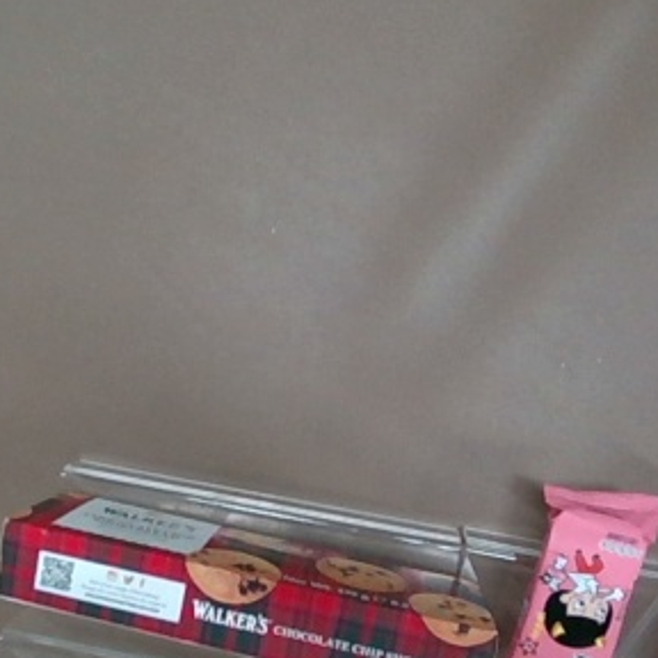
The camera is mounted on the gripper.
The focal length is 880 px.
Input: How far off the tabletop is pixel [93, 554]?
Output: It's 11.4 centimetres up.
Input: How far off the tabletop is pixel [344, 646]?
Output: Its height is 11.4 centimetres.
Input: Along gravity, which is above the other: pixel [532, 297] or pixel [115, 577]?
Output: Pixel [115, 577] is higher.
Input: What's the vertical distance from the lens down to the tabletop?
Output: It's 51.7 centimetres up.
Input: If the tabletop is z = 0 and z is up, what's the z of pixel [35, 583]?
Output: It's 11.3 centimetres up.
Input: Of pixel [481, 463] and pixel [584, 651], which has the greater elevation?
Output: It's pixel [584, 651].
